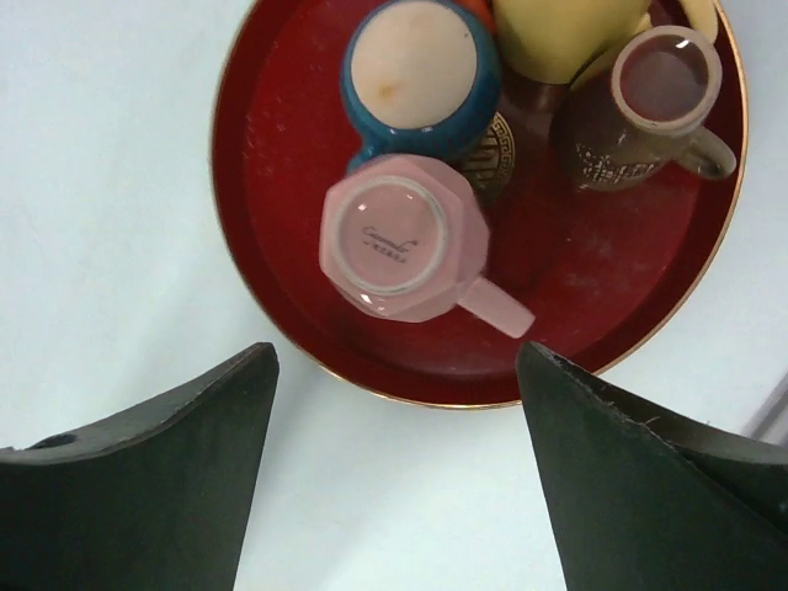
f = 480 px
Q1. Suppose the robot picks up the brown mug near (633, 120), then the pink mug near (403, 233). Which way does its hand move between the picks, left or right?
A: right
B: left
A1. B: left

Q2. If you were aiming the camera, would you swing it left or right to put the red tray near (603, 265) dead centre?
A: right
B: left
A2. A: right

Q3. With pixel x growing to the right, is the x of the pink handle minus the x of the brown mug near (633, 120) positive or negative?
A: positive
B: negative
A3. B: negative

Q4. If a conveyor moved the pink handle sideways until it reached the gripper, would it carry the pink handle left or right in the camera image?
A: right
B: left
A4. B: left

